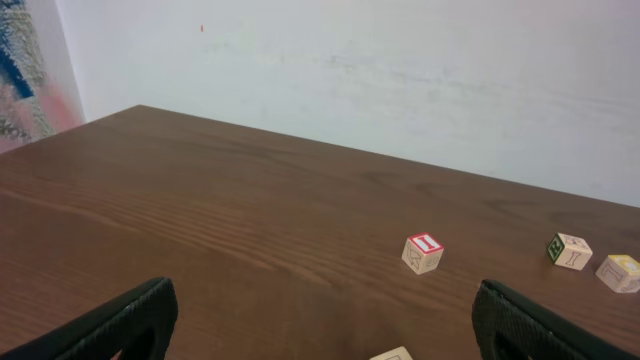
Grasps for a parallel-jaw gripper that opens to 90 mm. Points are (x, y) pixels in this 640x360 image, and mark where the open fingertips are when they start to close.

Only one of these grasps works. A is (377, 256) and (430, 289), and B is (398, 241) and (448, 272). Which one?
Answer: B

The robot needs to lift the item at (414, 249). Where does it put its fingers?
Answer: [[403, 241], [440, 275]]

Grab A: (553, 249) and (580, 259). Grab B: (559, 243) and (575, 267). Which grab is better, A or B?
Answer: B

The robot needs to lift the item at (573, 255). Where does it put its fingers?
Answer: [[543, 247], [590, 262]]

